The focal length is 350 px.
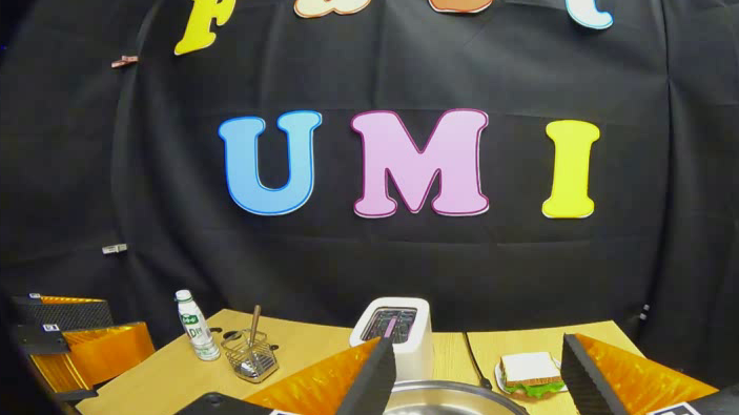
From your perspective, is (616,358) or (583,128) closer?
(616,358)

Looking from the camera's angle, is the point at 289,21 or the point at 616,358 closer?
the point at 616,358

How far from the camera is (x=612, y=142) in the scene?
769 mm

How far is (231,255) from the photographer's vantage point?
1.020 m

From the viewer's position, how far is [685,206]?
66.9 cm

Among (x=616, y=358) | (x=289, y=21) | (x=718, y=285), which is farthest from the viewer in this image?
(x=289, y=21)

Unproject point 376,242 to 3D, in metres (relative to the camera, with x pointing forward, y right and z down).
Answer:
(0.952, 0.018, 0.109)

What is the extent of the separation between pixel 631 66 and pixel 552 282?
31.78 inches

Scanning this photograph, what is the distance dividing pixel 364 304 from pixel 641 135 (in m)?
1.022

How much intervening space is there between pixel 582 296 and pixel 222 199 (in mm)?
1151

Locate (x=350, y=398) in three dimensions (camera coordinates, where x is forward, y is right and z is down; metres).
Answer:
(0.097, -0.012, 0.071)

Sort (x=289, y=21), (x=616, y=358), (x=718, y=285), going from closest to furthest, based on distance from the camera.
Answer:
(x=616, y=358), (x=718, y=285), (x=289, y=21)

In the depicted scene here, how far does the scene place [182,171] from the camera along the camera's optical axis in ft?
3.174

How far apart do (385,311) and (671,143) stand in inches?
39.22

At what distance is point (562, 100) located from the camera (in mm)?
793

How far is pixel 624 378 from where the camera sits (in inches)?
3.00

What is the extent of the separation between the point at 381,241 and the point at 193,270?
0.652 metres

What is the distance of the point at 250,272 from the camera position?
1028mm

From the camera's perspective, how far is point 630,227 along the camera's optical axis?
784mm

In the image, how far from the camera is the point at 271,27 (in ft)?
3.068

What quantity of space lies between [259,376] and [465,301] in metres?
0.613

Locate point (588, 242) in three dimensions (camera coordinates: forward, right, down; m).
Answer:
(0.819, 0.612, 0.122)

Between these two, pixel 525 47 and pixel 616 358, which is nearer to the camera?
pixel 616 358
